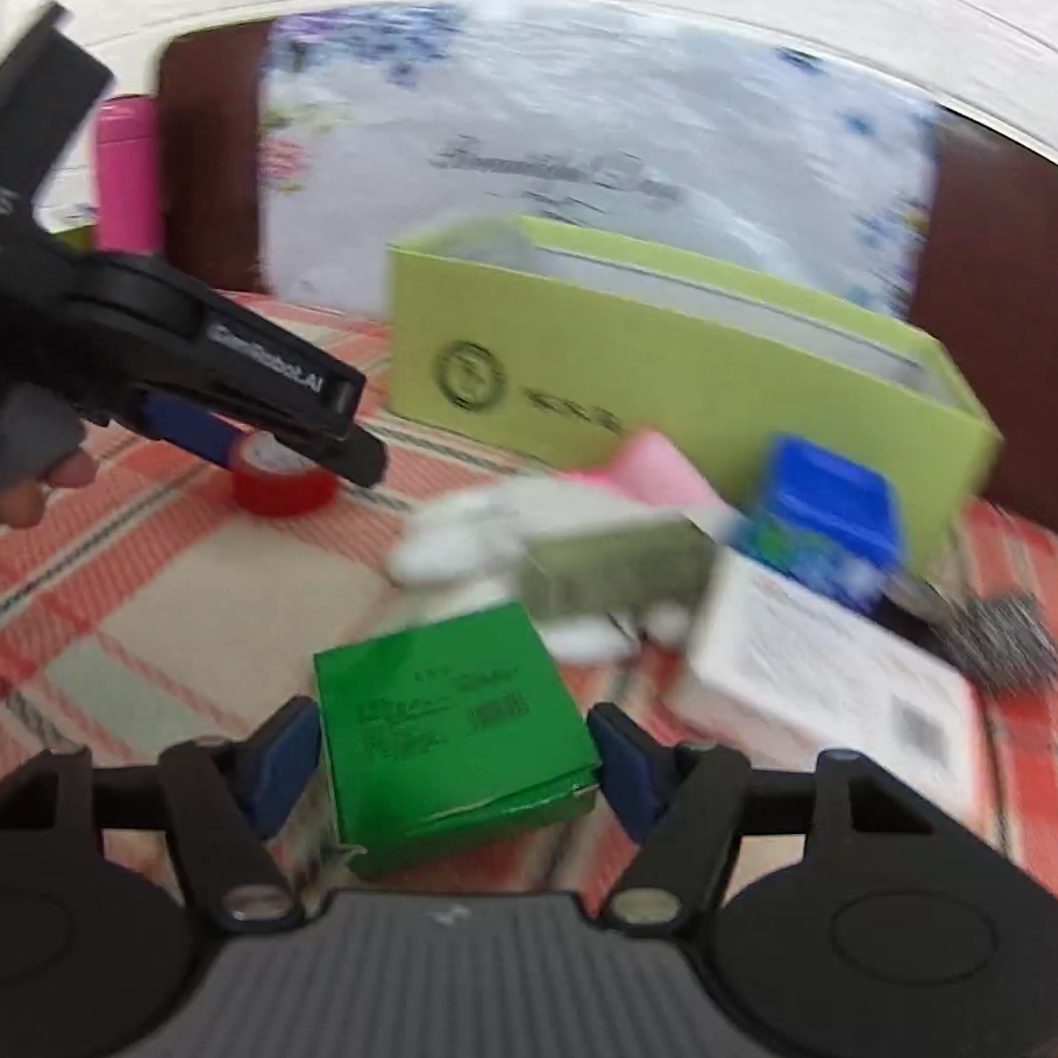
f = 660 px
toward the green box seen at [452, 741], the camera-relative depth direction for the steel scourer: closer
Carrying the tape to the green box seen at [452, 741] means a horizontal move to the right in the frame.
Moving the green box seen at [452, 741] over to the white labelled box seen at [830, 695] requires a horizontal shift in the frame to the right.
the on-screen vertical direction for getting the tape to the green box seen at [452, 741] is down
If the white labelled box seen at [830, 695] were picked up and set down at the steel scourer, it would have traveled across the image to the right.
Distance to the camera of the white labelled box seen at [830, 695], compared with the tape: closer.
